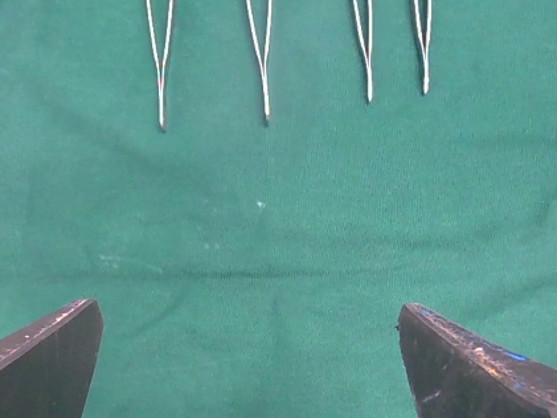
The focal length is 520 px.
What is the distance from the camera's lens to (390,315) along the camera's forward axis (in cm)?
23.9

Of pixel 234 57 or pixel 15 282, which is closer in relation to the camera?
pixel 15 282

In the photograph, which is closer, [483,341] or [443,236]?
[483,341]

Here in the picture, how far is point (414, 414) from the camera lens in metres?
0.225

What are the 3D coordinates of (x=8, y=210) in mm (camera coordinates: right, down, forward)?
(-132, 1, 248)

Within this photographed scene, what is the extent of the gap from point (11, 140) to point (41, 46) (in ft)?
0.180

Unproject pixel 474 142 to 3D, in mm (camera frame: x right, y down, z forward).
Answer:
(98, -33, 267)

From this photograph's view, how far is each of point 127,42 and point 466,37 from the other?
0.179m

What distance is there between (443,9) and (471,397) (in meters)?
0.243

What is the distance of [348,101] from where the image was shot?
0.272m

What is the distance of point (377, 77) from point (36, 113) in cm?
17.7

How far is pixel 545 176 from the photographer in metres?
0.263

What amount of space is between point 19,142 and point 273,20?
5.77 inches

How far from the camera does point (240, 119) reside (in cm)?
26.7

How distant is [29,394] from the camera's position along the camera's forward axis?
9.9 centimetres

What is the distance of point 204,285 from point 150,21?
0.145 m

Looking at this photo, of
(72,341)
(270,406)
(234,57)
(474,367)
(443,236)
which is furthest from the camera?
(234,57)

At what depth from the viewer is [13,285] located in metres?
0.237

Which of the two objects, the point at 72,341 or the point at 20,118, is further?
the point at 20,118

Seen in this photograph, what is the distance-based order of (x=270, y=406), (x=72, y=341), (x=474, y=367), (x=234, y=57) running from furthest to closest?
(x=234, y=57), (x=270, y=406), (x=72, y=341), (x=474, y=367)

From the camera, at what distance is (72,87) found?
269 millimetres

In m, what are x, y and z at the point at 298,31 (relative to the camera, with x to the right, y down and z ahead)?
(0.010, -0.094, 0.284)

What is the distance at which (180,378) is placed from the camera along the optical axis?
0.743ft
